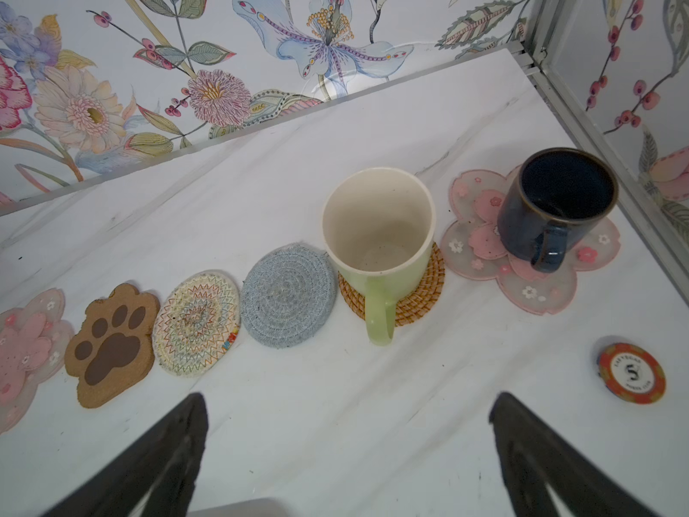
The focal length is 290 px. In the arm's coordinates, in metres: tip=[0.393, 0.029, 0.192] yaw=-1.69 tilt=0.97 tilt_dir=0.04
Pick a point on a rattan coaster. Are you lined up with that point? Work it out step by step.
Rattan coaster: at (418, 302)
Going straight down, the gripper lands at: (387, 407)
Gap right in the picture ≈ 0.035 m
Gap up in the picture ≈ 0.083 m
Picture right, in the arm's axes = (cos(yaw), sin(yaw)) = (cos(-1.69), sin(-1.69)) = (-0.119, -0.993)
Picture up, in the arm's axes = (-sin(yaw), cos(yaw)) = (0.993, -0.119)
Move = gap right × picture right + gap up × picture up = 0.035 × (-0.119, -0.993) + 0.083 × (0.993, -0.119) = (0.078, -0.045) m
Target = tip + move = (0.393, 0.029) + (0.078, -0.045) = (0.471, -0.016) m
Length of the move = √(0.078² + (-0.045)²) = 0.090 m
Lined up (within 0.02 m)? 0.090 ≥ 0.02, so no
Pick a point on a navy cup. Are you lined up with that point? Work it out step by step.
Navy cup: at (562, 194)
Going straight down, the gripper lands at: (387, 407)
Gap right in the picture ≈ 0.162 m
Gap up in the picture ≈ 0.148 m
Picture right, in the arm's axes = (cos(yaw), sin(yaw)) = (cos(-1.69), sin(-1.69)) = (-0.119, -0.993)
Picture up, in the arm's axes = (-sin(yaw), cos(yaw)) = (0.993, -0.119)
Move = gap right × picture right + gap up × picture up = 0.162 × (-0.119, -0.993) + 0.148 × (0.993, -0.119) = (0.128, -0.178) m
Target = tip + move = (0.393, 0.029) + (0.128, -0.178) = (0.521, -0.149) m
Length of the move = √(0.128² + (-0.178)²) = 0.219 m
Lined up (within 0.02 m)? 0.219 ≥ 0.02, so no
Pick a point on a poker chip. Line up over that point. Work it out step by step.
Poker chip: at (631, 372)
Going straight down, the gripper lands at: (387, 407)
Gap right in the picture ≈ 0.184 m
Gap up in the picture ≈ 0.021 m
Picture right, in the arm's axes = (cos(yaw), sin(yaw)) = (cos(-1.69), sin(-1.69)) = (-0.119, -0.993)
Picture up, in the arm's axes = (-sin(yaw), cos(yaw)) = (0.993, -0.119)
Move = gap right × picture right + gap up × picture up = 0.184 × (-0.119, -0.993) + 0.021 × (0.993, -0.119) = (-0.001, -0.185) m
Target = tip + move = (0.393, 0.029) + (-0.001, -0.185) = (0.392, -0.156) m
Length of the move = √((-0.001)² + (-0.185)²) = 0.185 m
Lined up already (within 0.02 m)? 0.185 ≥ 0.02, so no
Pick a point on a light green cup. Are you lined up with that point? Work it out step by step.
Light green cup: at (378, 214)
Going straight down, the gripper lands at: (387, 407)
Gap right in the picture ≈ 0.007 m, after correcting for the viewing angle (in raw pixels, the point is left of the landing spot)
Gap up in the picture ≈ 0.141 m
Picture right, in the arm's axes = (cos(yaw), sin(yaw)) = (cos(-1.69), sin(-1.69)) = (-0.119, -0.993)
Picture up, in the arm's axes = (-sin(yaw), cos(yaw)) = (0.993, -0.119)
Move = gap right × picture right + gap up × picture up = 0.007 × (-0.119, -0.993) + 0.141 × (0.993, -0.119) = (0.139, -0.024) m
Target = tip + move = (0.393, 0.029) + (0.139, -0.024) = (0.532, 0.005) m
Length of the move = √(0.139² + (-0.024)²) = 0.141 m
Lined up (within 0.02 m)? 0.141 ≥ 0.02, so no
